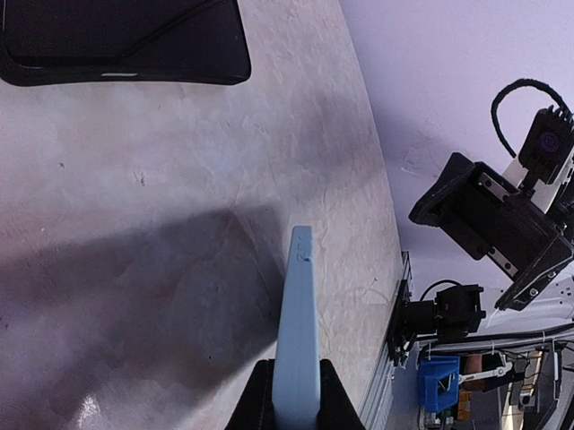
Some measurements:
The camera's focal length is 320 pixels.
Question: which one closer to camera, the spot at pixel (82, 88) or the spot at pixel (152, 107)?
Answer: The spot at pixel (82, 88)

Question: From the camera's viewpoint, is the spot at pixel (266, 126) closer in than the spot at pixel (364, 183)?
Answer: Yes

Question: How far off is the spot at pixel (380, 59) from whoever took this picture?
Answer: 60.8 cm

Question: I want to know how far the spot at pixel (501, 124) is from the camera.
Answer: 53.3 cm

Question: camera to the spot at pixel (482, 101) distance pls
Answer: 54.0 cm

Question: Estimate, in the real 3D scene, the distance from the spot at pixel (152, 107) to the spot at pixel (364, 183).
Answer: 34.9 cm

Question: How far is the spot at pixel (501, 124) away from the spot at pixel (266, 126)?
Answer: 56.8 cm

